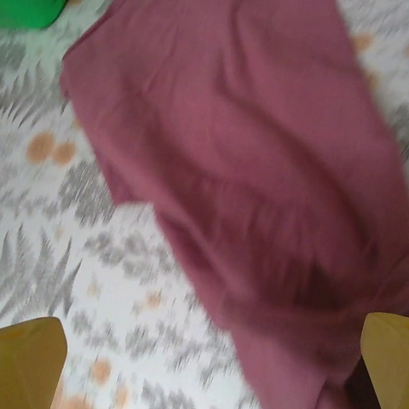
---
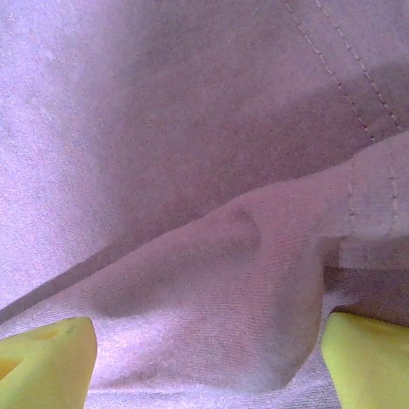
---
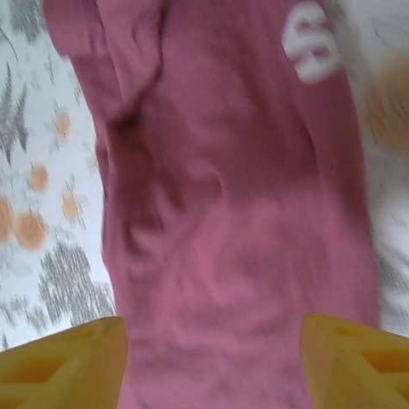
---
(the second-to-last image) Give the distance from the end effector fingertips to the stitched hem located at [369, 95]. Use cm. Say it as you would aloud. seven centimetres
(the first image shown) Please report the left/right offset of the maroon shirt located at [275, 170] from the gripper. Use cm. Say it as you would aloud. five centimetres to the right
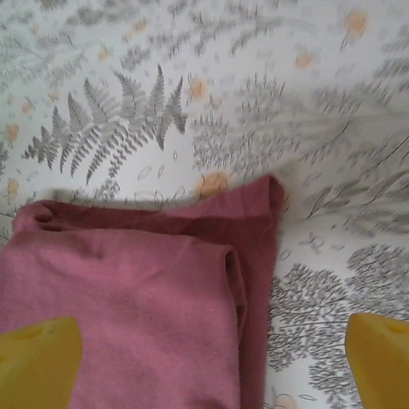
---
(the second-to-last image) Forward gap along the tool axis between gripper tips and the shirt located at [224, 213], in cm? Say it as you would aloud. nine centimetres
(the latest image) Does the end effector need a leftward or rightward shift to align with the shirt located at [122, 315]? left
